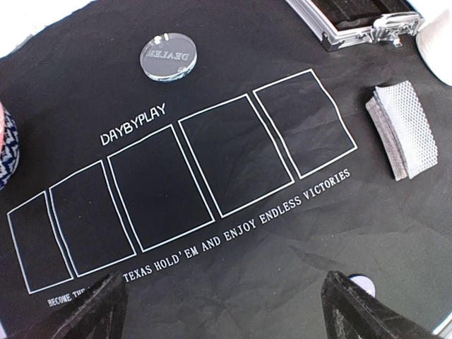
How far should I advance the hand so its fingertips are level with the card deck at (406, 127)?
133 mm
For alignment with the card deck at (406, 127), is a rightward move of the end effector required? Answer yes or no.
yes
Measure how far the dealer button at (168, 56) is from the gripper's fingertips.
221 mm
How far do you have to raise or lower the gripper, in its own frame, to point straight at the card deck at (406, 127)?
39 mm up
